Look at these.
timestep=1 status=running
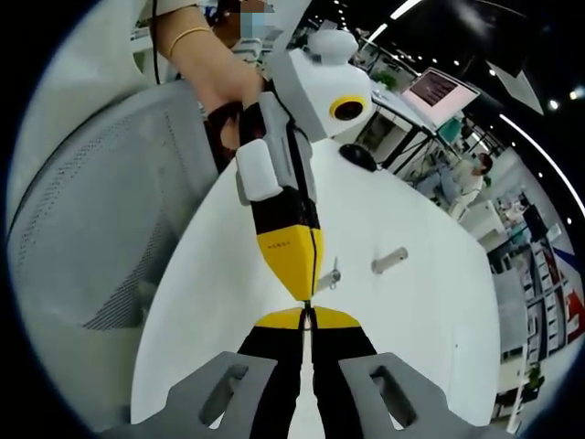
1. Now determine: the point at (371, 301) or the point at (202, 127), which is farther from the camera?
point at (371, 301)
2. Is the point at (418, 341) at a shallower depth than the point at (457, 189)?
Yes
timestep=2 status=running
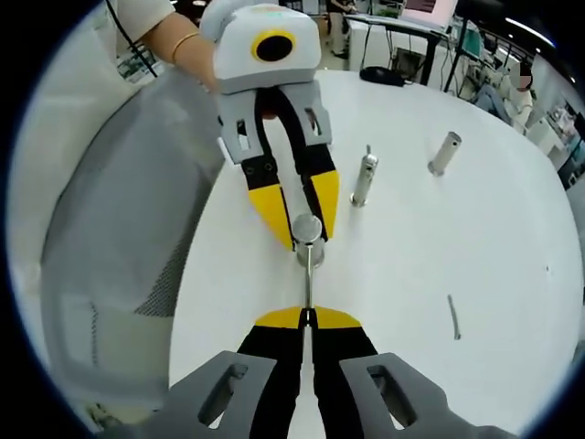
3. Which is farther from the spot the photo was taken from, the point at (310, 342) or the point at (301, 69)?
point at (310, 342)
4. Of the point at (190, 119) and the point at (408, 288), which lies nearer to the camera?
point at (408, 288)
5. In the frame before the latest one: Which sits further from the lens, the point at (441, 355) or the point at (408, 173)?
point at (408, 173)
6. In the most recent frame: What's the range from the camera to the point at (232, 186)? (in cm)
22.6
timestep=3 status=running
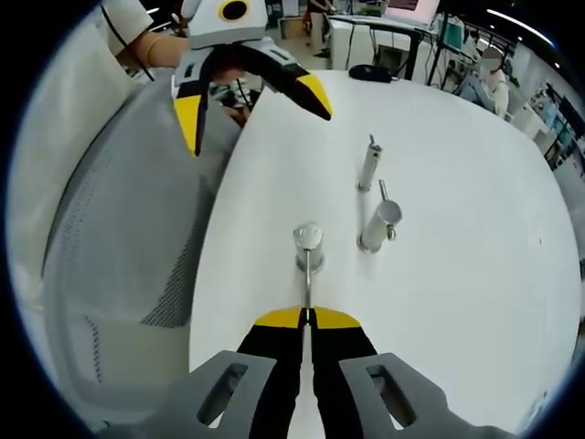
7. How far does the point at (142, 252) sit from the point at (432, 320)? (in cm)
34.3
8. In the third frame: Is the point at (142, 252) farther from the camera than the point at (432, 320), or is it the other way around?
point at (142, 252)
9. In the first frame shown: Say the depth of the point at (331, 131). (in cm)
14.8
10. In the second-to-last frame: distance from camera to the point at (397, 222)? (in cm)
18.7
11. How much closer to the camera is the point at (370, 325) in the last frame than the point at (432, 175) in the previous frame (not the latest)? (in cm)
6.1
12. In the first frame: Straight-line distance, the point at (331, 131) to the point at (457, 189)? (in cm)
216.4
